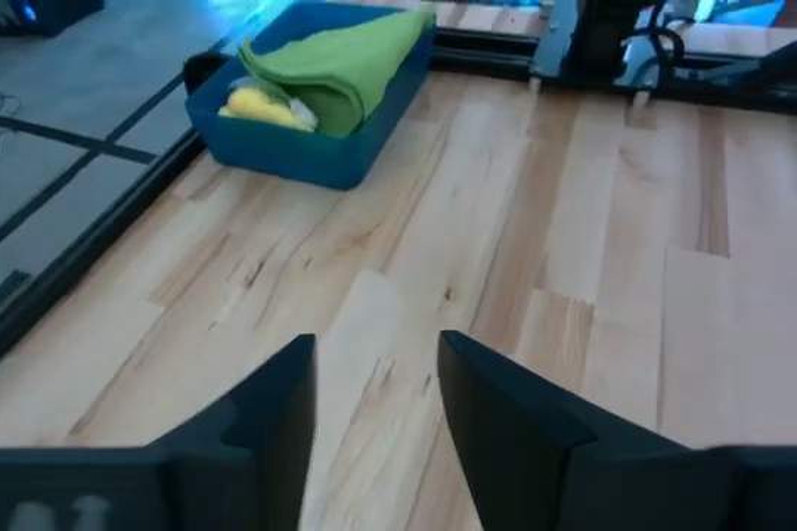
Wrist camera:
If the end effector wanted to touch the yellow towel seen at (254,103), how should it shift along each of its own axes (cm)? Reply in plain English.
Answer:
The fingertips will meet the yellow towel seen at (254,103) after a gripper-frame move of 7.9 centimeters to the left, 5.0 centimeters up and 35.3 centimeters forward.
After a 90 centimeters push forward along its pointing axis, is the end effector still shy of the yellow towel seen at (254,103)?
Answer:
no
